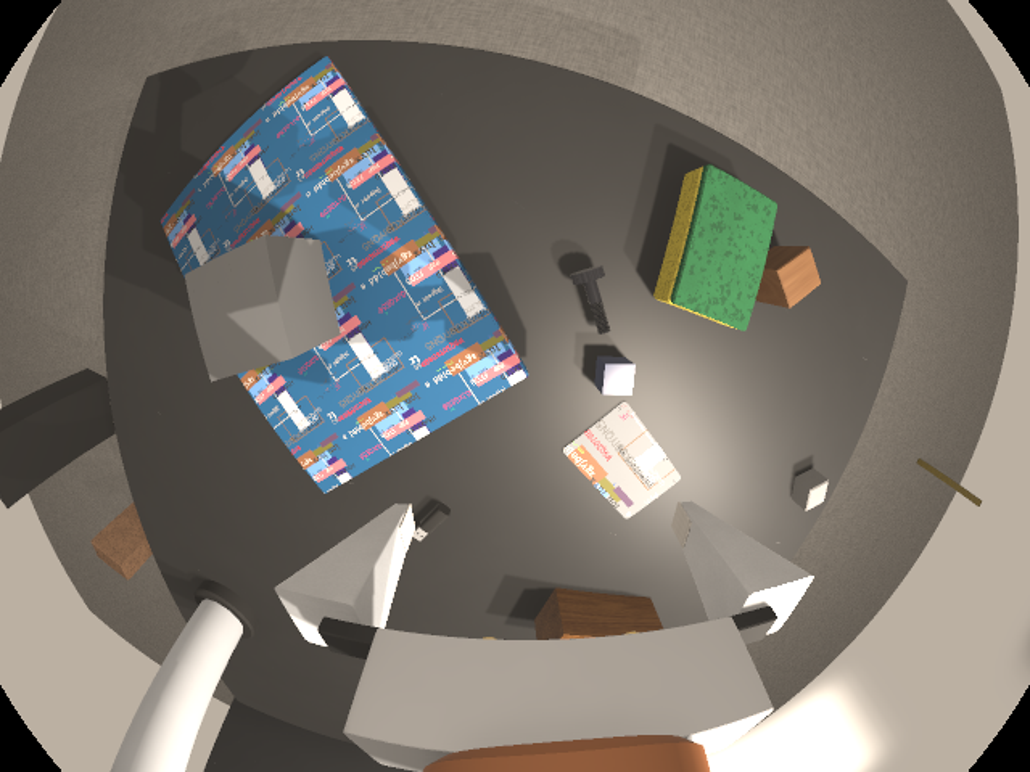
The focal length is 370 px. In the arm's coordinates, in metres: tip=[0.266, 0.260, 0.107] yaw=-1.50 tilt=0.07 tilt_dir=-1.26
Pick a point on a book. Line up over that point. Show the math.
Book: pixel (375, 272)
Spot straight below the gripper: (526, 414)
Gap right in the image ≈ -0.086 m
Gap up in the image ≈ 0.092 m
Image right, in the arm's axes = (cos(yaw), sin(yaw)) = (cos(-1.50), sin(-1.50)) = (0.071, -0.997)
Image up, in the arm's axes = (-sin(yaw), cos(yaw)) = (0.997, 0.071)
Move = gap right · image right + gap up · image up = -0.086 · (0.071, -0.997) + 0.092 · (0.997, 0.071) = (0.086, 0.092) m
Target = tip + move = (0.266, 0.260) + (0.086, 0.092) = (0.352, 0.352) m
Length of the move = √(0.086² + 0.092²) = 0.126 m
Lined up already (within 0.02 m)? 0.126 ≥ 0.02, so no
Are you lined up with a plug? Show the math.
Plug: pixel (432, 520)
Spot straight below the gripper: (526, 414)
Gap right in the image ≈ -0.067 m
Gap up in the image ≈ -0.076 m
Image right, in the arm's axes = (cos(yaw), sin(yaw)) = (cos(-1.50), sin(-1.50)) = (0.071, -0.997)
Image up, in the arm's axes = (-sin(yaw), cos(yaw)) = (0.997, 0.071)
Move = gap right · image right + gap up · image up = -0.067 · (0.071, -0.997) + (-0.076) · (0.997, 0.071) = (-0.081, 0.061) m
Target = tip + move = (0.266, 0.260) + (-0.081, 0.061) = (0.185, 0.321) m
Length of the move = √((-0.081)² + 0.061²) = 0.101 m
Lined up (within 0.02 m)? 0.101 ≥ 0.02, so no
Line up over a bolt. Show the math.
Bolt: pixel (593, 295)
Spot straight below the gripper: (526, 414)
Gap right in the image ≈ 0.036 m
Gap up in the image ≈ 0.078 m
Image right, in the arm's axes = (cos(yaw), sin(yaw)) = (cos(-1.50), sin(-1.50)) = (0.071, -0.997)
Image up, in the arm's axes = (-sin(yaw), cos(yaw)) = (0.997, 0.071)
Move = gap right · image right + gap up · image up = 0.036 · (0.071, -0.997) + 0.078 · (0.997, 0.071) = (0.080, -0.030) m
Target = tip + move = (0.266, 0.260) + (0.080, -0.030) = (0.346, 0.230) m
Length of the move = √(0.080² + (-0.030)²) = 0.085 m
Lined up already (within 0.02 m)? 0.085 ≥ 0.02, so no
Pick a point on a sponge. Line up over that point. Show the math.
Sponge: pixel (716, 248)
Spot straight below the gripper: (526, 414)
Gap right in the image ≈ 0.105 m
Gap up in the image ≈ 0.110 m
Image right, in the arm's axes = (cos(yaw), sin(yaw)) = (cos(-1.50), sin(-1.50)) = (0.071, -0.997)
Image up, in the arm's axes = (-sin(yaw), cos(yaw)) = (0.997, 0.071)
Move = gap right · image right + gap up · image up = 0.105 · (0.071, -0.997) + 0.110 · (0.997, 0.071) = (0.117, -0.097) m
Target = tip + move = (0.266, 0.260) + (0.117, -0.097) = (0.383, 0.163) m
Length of the move = √(0.117² + (-0.097)²) = 0.152 m
Lined up already (within 0.02 m)? 0.152 ≥ 0.02, so no
